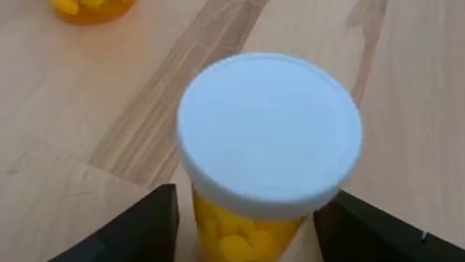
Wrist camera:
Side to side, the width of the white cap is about 1.0 inches.
